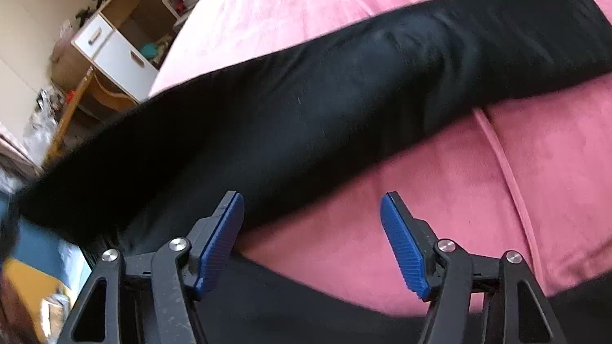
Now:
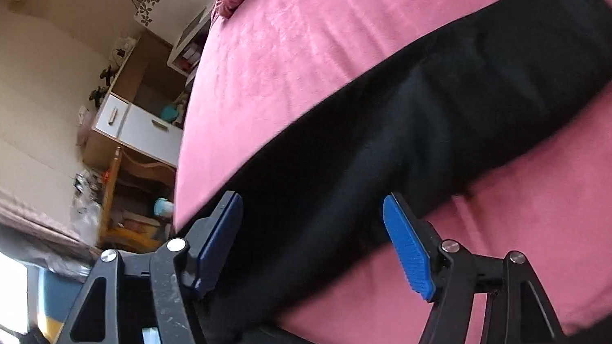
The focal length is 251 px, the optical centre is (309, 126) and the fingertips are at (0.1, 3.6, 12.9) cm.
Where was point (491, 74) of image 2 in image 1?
[511, 34]
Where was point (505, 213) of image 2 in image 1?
[522, 139]
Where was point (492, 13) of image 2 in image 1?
out of view
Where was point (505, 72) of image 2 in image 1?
[523, 36]
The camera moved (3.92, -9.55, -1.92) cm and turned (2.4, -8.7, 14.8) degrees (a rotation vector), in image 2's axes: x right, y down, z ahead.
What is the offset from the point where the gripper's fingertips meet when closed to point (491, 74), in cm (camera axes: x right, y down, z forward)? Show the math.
In image 1: (511, 34)
Lens distortion: too large to triangulate
Estimated depth ≈ 16.6 cm
Right of the camera ≈ 15.3 cm
Down from the camera ≈ -4.4 cm
Offset = (right, down, depth) - fingertips = (15.3, -4.4, 16.6) - (0.1, 3.6, 12.9) = (15.2, -8.0, 3.7) cm
Between the fingers? no
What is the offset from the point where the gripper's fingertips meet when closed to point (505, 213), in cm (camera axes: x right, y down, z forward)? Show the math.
In image 1: (522, 139)
Lens distortion: too large to triangulate
Estimated depth ≈ 13.9 cm
Right of the camera ≈ 14.9 cm
Down from the camera ≈ 6.6 cm
Offset = (right, down, depth) - fingertips = (14.9, 6.6, 13.9) - (0.1, 3.6, 12.9) = (14.8, 3.0, 1.0) cm
Between the fingers? no
